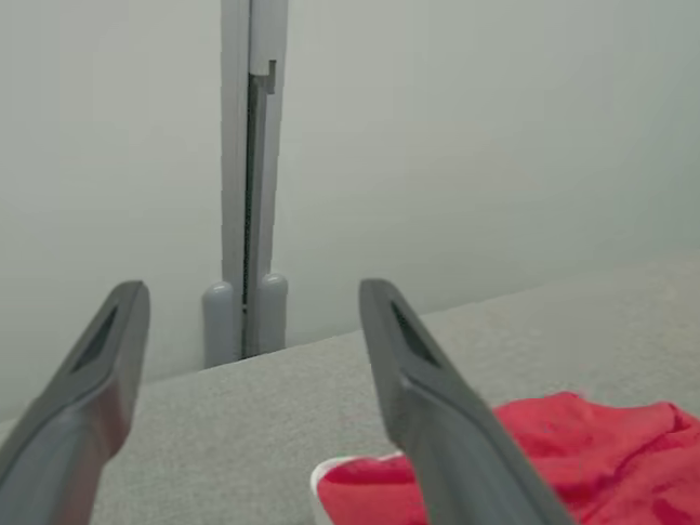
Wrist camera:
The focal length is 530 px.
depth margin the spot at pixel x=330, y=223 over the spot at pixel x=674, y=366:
31 cm
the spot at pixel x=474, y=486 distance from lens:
7 cm
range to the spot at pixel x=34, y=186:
49 cm
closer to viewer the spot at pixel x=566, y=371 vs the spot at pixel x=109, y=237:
the spot at pixel x=566, y=371
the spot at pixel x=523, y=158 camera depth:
82 cm
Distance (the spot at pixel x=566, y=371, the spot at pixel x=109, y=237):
45 cm
